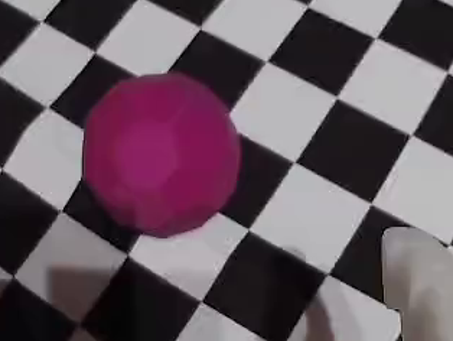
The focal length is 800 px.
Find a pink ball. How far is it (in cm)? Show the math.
Position in the image: (162, 143)
Opposite edges: (162, 75), (162, 236)
Size in pixels = 236 − 75 = 161 px
Real size ≈ 3.3 cm
Depth = focal length × real size ÷ size in pixels = 800 × 3.3 ÷ 161 = 16.4 cm
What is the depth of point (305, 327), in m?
0.166
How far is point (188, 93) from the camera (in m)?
0.158
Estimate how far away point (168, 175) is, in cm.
15.0
